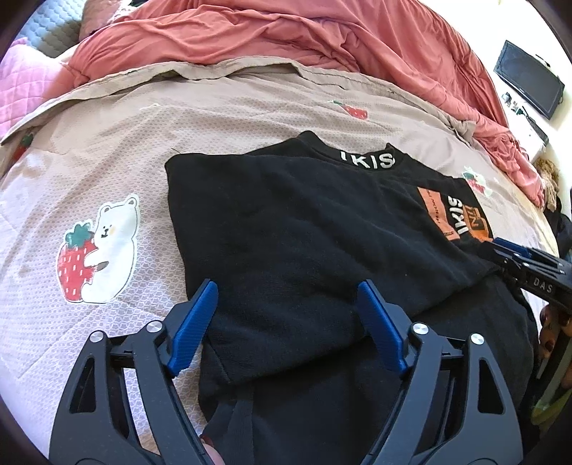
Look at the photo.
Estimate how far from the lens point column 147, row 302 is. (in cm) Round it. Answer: It's roughly 11 cm from the lens.
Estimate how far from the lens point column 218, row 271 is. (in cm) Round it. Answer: It's roughly 12 cm from the lens.
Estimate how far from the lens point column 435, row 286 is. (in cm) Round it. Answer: It's roughly 13 cm from the lens.
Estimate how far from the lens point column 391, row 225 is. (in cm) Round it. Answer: It's roughly 16 cm from the lens.
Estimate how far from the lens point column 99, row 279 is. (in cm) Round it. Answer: It's roughly 11 cm from the lens.
